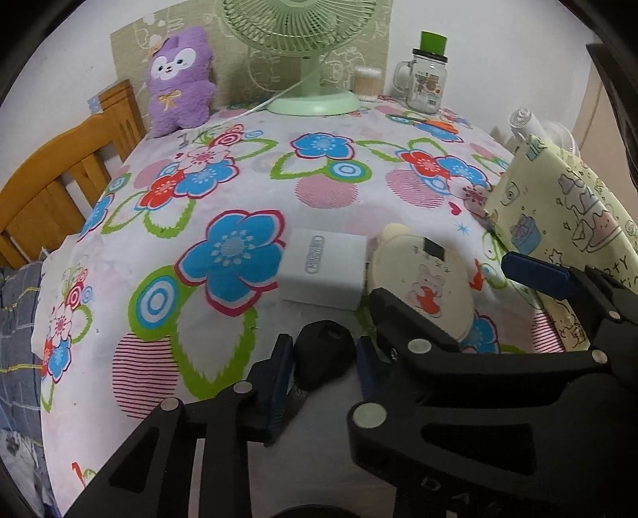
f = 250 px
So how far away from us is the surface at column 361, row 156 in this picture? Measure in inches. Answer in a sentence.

From the viewpoint of this photo, the surface at column 361, row 156 is 9.6 inches away.

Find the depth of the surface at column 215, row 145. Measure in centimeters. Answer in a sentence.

Measured from the camera, the surface at column 215, row 145 is 27.0 centimeters away.

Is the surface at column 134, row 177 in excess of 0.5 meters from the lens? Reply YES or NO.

NO

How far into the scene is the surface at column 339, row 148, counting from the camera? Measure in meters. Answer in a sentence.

From the lens, the surface at column 339, row 148 is about 0.255 meters away.

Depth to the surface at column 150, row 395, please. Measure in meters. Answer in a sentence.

The z-distance from the camera to the surface at column 150, row 395 is 0.105 meters.

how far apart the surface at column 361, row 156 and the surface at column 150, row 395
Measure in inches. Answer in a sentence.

The real-world distance between the surface at column 361, row 156 and the surface at column 150, row 395 is approximately 11.2 inches.

